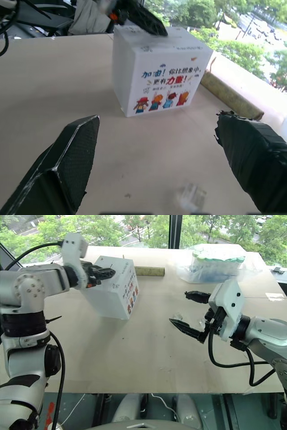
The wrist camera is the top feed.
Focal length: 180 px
How wide does the white box at pixel (157, 67) measure?
A. 4 centimetres B. 18 centimetres C. 38 centimetres D. 9 centimetres
B

Give the depth of the white box at pixel (157, 67) relative to the camera.
A. 4 centimetres B. 8 centimetres C. 29 centimetres D. 15 centimetres
C

